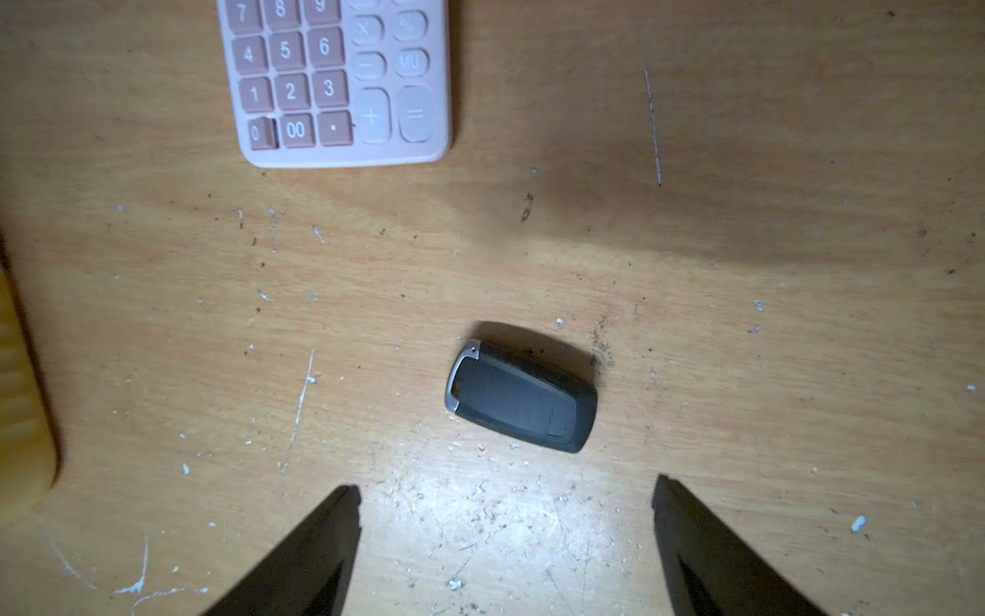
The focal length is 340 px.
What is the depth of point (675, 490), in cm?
9.6
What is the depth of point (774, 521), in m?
0.17
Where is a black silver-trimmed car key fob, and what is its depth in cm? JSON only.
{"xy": [535, 403], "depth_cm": 16.6}
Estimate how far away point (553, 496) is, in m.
0.19
